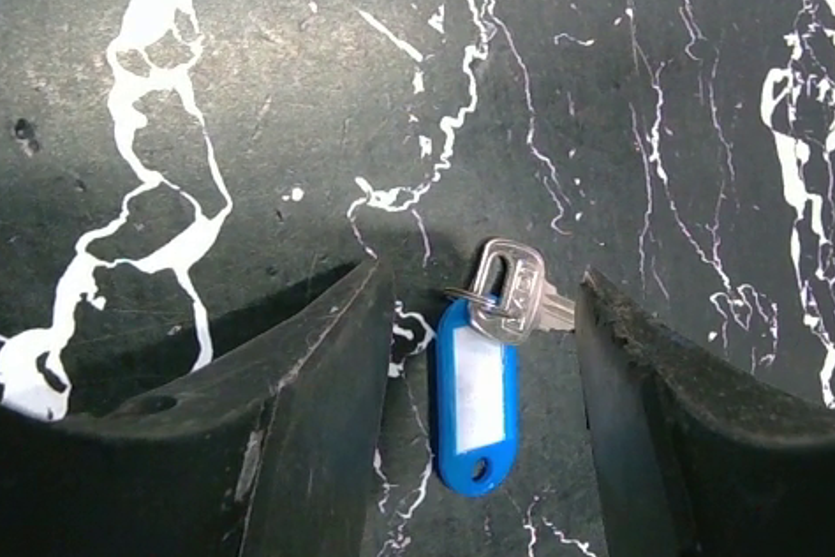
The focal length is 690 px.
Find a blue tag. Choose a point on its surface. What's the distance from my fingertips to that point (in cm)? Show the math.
Where the fingertips would meet: at (480, 279), depth ≈ 14.9 cm
Blue tag: at (476, 367), depth ≈ 16.2 cm
Forward = object depth − fingertip depth = 16.2 − 14.9 = 1.3 cm
Right of the fingertips ≈ -0.1 cm
Down from the fingertips ≈ 2.2 cm
Total distance = √(forward² + right² + down²) = √(1.3² + (-0.1)² + 2.2²) = 2.6 cm
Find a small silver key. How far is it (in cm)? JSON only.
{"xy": [527, 305], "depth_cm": 16.9}
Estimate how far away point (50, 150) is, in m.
0.120
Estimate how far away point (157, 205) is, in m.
0.130
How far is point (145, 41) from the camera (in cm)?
12.8
